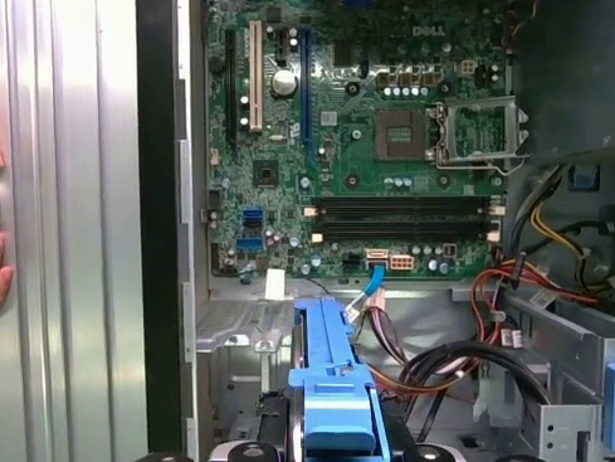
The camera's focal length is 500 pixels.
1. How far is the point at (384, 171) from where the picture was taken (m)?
roughly 0.415 metres
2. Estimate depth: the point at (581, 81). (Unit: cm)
roughly 31.1 centimetres
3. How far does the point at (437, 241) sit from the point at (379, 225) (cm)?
roughly 5.0 centimetres
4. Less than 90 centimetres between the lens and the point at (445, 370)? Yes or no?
yes
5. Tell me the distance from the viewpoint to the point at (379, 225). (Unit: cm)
roughly 41.1 centimetres
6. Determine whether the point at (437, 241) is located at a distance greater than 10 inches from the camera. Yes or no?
yes
